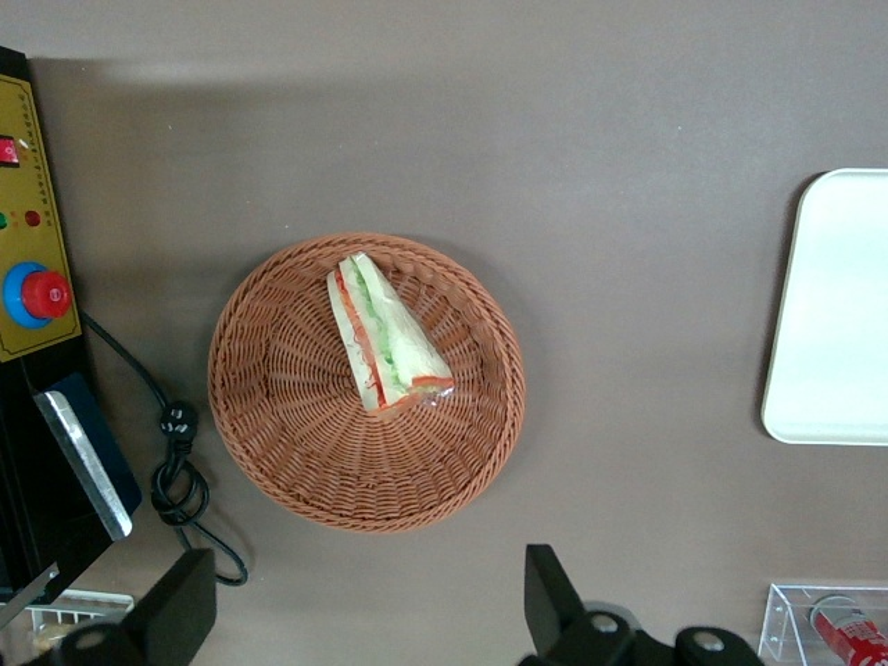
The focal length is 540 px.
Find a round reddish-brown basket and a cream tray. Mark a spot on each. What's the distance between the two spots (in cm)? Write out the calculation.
Round reddish-brown basket: at (279, 459), depth ≈ 53.9 cm
Cream tray: at (840, 307), depth ≈ 50.7 cm
Offset across the image ≈ 56.2 cm
Depth offset = 53.9 - 50.7 = 3.2 cm
Distance = √(offset across the image² + depth offset²) = √(56.2² + 3.2²) = 56.3 cm
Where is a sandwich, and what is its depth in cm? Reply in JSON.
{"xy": [385, 337], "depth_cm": 43.0}
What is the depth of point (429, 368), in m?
0.434
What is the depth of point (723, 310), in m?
0.516
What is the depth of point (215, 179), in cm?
50.3
